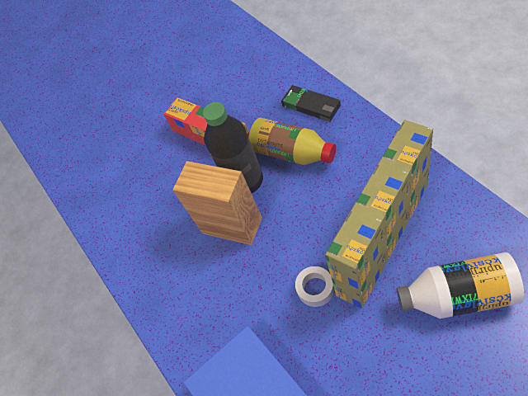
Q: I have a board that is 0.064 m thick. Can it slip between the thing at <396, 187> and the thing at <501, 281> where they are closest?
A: No.
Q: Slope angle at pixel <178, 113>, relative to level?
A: Roughly 0 deg.
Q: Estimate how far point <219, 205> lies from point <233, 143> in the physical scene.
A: Roughly 0.091 m.
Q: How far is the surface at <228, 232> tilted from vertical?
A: Roughly 0 deg.
